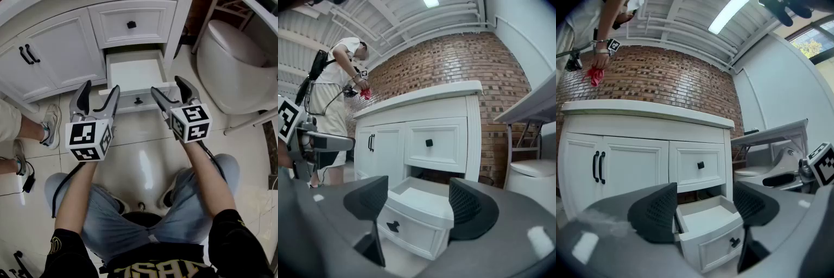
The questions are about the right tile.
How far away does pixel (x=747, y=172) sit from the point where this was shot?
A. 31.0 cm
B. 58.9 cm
B.
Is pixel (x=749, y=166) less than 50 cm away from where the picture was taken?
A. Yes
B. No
B.
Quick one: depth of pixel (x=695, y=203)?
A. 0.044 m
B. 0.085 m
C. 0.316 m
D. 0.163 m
C.
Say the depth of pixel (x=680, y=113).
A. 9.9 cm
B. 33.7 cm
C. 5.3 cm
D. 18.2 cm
B.
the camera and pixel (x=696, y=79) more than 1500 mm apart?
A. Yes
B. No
B.
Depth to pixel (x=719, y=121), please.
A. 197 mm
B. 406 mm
B.
